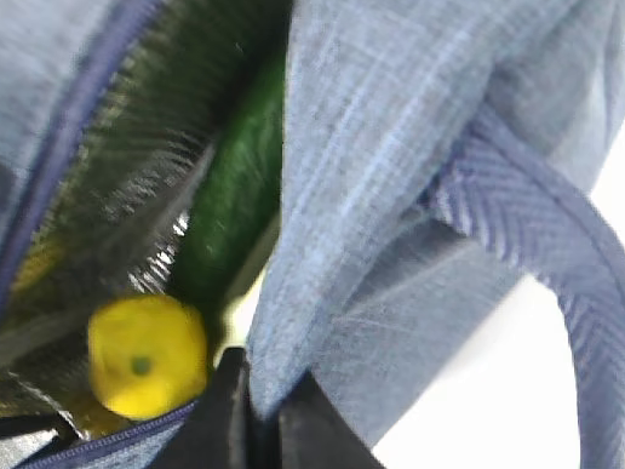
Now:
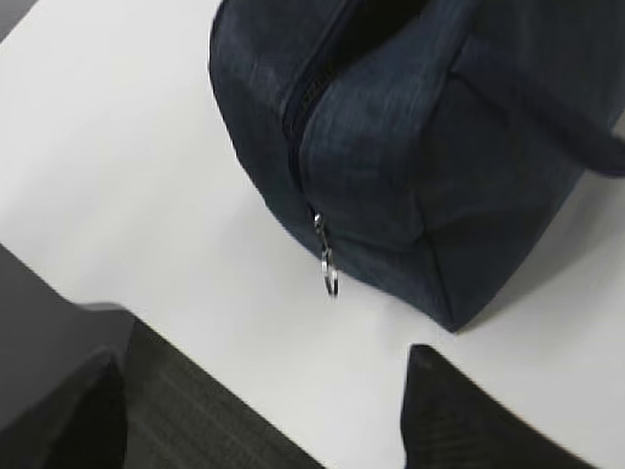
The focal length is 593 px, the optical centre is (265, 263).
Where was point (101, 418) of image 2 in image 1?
on the gripper
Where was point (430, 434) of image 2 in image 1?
on the gripper
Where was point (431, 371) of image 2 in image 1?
on the gripper
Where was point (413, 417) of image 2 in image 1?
on the gripper
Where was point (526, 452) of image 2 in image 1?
on the gripper
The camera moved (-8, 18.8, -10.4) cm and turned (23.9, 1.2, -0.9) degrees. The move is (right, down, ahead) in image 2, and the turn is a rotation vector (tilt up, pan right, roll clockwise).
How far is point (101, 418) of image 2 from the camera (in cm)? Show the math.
In image 1: it moves with the camera, so can't triangulate
Depth ≈ 10.3 cm
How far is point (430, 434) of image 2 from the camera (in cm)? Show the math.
In image 1: it moves with the camera, so can't triangulate
Depth ≈ 10.0 cm
